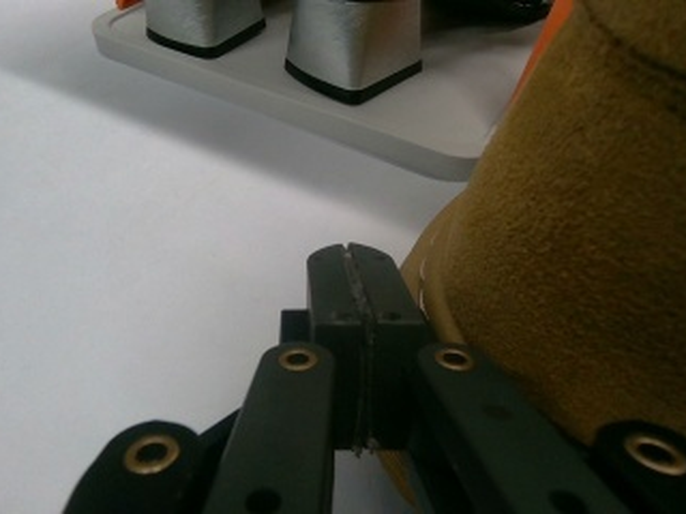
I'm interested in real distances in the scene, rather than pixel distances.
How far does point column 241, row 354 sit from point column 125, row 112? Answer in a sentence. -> Going straight from point column 125, row 112 to point column 241, row 354 covers 15 cm.
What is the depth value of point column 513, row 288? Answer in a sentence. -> Looking through the camera, point column 513, row 288 is about 8 cm away.
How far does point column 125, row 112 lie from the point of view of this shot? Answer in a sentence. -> Point column 125, row 112 sits 22 cm from the camera.
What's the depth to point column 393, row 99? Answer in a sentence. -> The range from the camera to point column 393, row 99 is 22 cm.
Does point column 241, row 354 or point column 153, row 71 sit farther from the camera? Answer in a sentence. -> In terms of distance to the camera, between point column 241, row 354 and point column 153, row 71 the larger belongs to point column 153, row 71.
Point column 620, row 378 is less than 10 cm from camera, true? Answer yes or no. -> yes
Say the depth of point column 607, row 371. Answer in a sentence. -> The z-distance from the camera to point column 607, row 371 is 7 cm.
